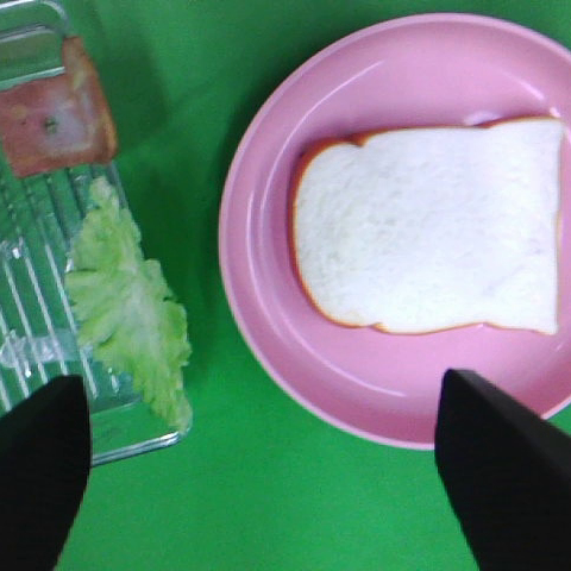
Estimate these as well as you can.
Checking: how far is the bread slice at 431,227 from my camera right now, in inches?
Depth: 10.9 inches.
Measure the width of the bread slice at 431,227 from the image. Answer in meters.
Looks like 0.128 meters.
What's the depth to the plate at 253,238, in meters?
Roughly 0.289 meters from the viewpoint.
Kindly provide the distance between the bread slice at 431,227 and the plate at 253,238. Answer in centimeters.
8.5 centimeters or so.
